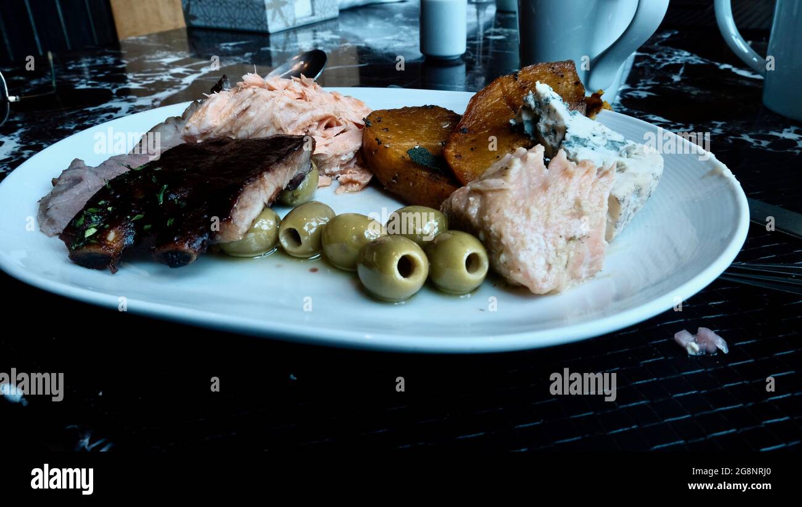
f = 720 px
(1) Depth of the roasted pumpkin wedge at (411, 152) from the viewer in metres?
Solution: 0.275 meters
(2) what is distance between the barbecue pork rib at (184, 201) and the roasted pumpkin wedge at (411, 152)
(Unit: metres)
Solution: 0.087 meters
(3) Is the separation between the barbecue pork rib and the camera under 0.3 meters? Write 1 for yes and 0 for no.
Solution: 1
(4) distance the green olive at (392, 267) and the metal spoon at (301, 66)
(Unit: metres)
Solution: 0.251 meters
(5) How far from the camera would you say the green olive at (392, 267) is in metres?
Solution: 0.213 meters
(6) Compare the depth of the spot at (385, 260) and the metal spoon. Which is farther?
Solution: The metal spoon
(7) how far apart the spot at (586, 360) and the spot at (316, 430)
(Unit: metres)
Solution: 0.079 meters
